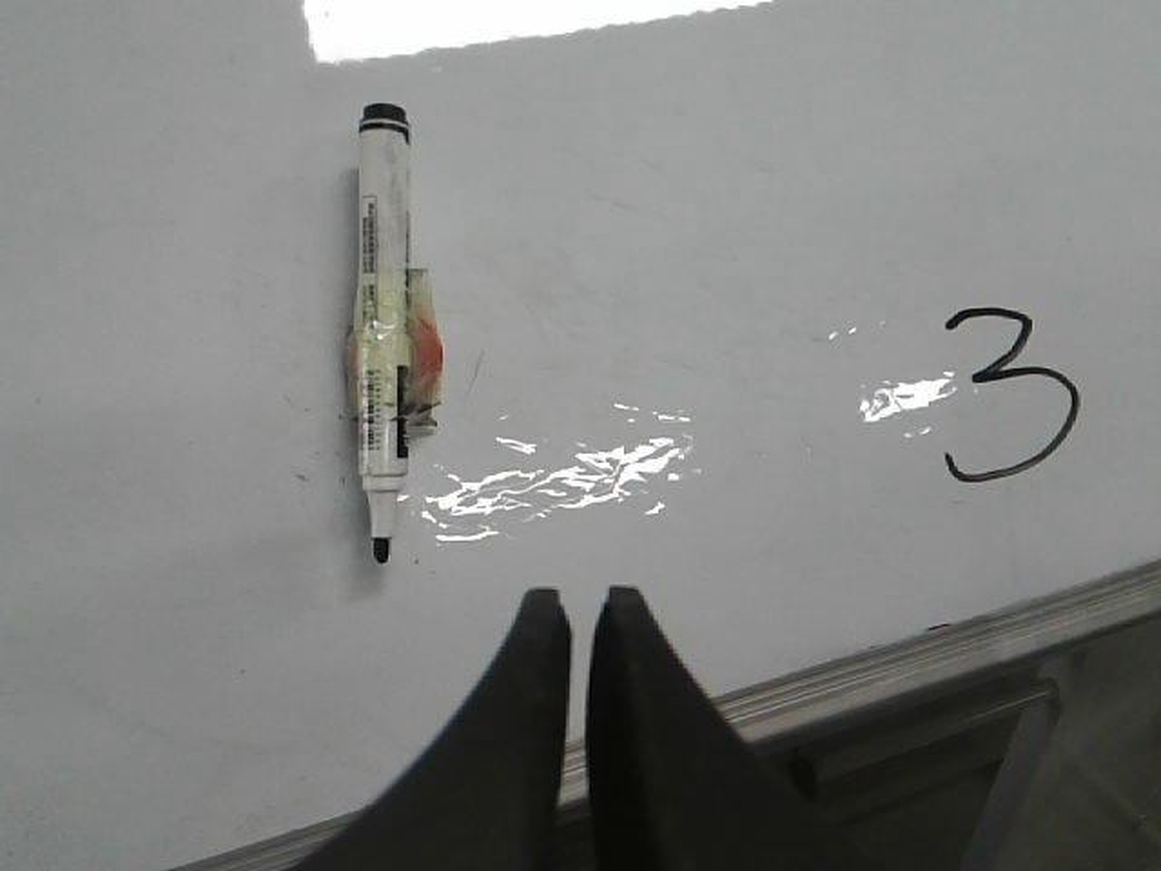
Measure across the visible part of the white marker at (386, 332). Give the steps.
Real span ≈ 2.7 cm
Edge pixels: (348, 334), (437, 331)
Span in pixels = √((437 − 348)² + (334 − 331)²) = 89 px
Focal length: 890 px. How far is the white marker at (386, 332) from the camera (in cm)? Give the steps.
Distance = focal length × real span ÷ span in pixels = 890 × 2.7 ÷ 89 = 27.0 cm
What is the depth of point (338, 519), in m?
0.282
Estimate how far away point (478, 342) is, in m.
0.295
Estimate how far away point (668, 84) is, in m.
0.316
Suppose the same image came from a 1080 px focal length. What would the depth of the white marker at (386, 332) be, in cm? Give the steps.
Distance = focal length × real span ÷ span in pixels = 1080 × 2.7 ÷ 89 = 32.8 cm
